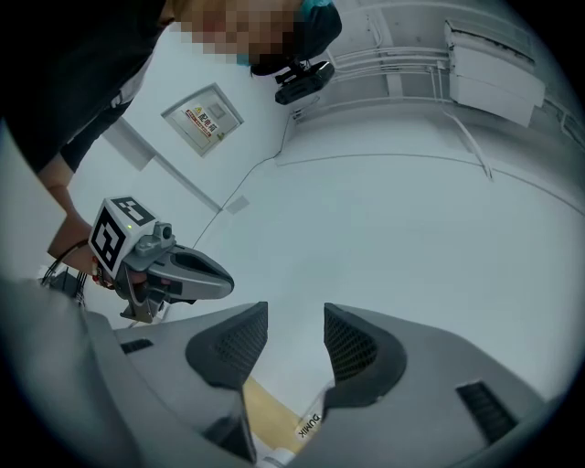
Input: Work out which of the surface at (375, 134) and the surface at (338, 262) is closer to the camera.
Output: The surface at (338, 262).
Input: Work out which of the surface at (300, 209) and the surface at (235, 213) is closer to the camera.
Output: The surface at (300, 209).
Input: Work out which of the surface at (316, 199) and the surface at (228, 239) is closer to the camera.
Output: The surface at (316, 199).
